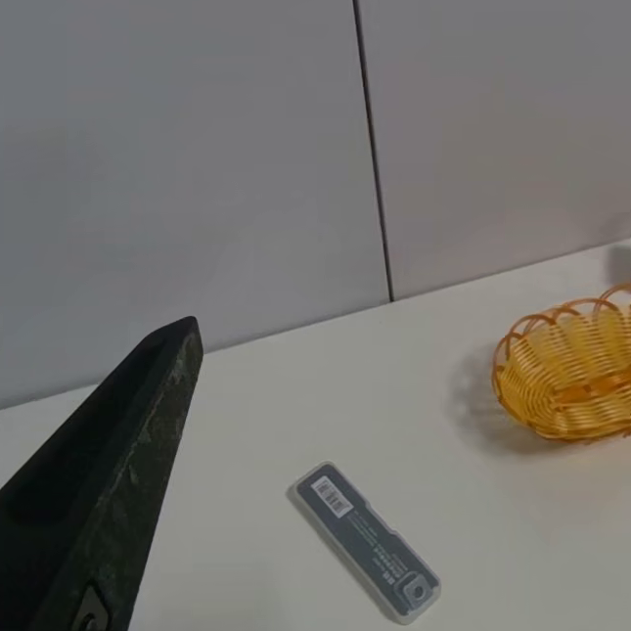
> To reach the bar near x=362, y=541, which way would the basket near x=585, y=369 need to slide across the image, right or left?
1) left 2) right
1
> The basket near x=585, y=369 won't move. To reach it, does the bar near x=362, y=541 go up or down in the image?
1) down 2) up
2
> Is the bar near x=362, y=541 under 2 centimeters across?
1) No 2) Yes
1
